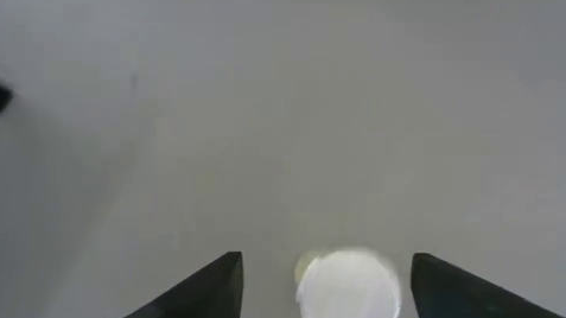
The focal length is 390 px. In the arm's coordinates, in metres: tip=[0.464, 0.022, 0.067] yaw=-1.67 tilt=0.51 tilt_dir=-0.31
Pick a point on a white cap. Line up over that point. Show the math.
White cap: at (348, 299)
Spot straight below the gripper: (329, 269)
Gap right in the image ≈ 0.004 m
Gap up in the image ≈ -0.008 m
Image right, in the arm's axes = (cos(yaw), sin(yaw)) = (cos(-1.67), sin(-1.67)) = (-0.099, -0.995)
Image up, in the arm's axes = (-sin(yaw), cos(yaw)) = (0.995, -0.099)
Move = gap right * image right + gap up * image up = 0.004 * (-0.099, -0.995) + (-0.008) * (0.995, -0.099) = (-0.008, -0.003) m
Goal = tip + move = (0.464, 0.022) + (-0.008, -0.003) = (0.456, 0.019) m
Distance to move = sqrt((-0.008)^2 + (-0.003)^2) = 0.009 m
Lined up to begin with (within 0.02 m)? 0.009 < 0.02, so yes
